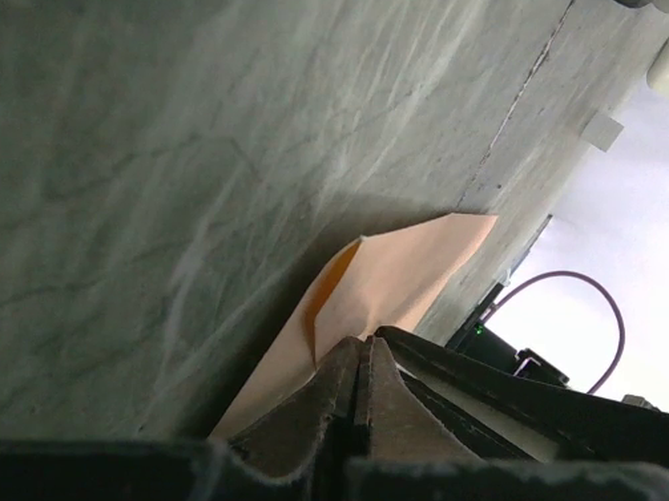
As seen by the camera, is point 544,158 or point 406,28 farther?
point 544,158

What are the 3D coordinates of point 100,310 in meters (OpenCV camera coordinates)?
(-0.021, 0.005, 0.053)

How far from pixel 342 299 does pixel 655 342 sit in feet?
2.859

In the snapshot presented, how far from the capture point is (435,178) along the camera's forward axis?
4.86 inches

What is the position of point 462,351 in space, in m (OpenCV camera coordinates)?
(0.145, 0.115, 0.637)

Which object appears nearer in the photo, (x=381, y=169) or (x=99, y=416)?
(x=99, y=416)

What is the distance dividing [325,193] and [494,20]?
4.1 cm

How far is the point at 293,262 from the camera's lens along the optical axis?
0.085 metres

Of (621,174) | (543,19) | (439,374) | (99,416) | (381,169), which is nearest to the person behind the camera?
(99,416)

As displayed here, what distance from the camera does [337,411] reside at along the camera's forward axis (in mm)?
92

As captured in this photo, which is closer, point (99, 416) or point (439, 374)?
point (99, 416)

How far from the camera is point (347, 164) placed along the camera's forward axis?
7.8cm

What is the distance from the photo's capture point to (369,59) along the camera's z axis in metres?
0.065

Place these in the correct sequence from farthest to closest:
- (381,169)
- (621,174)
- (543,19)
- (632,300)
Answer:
(632,300) > (621,174) > (543,19) > (381,169)

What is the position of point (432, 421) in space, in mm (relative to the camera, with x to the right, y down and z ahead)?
(15, 27, 88)

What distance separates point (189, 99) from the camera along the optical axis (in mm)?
45

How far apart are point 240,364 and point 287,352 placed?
14 mm

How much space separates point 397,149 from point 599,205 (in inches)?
31.50

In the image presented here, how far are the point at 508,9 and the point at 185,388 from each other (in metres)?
0.078

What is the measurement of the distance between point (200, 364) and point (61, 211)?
43mm

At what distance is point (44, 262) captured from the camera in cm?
4.3

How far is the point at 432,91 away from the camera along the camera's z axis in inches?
3.45

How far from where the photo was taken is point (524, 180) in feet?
0.862
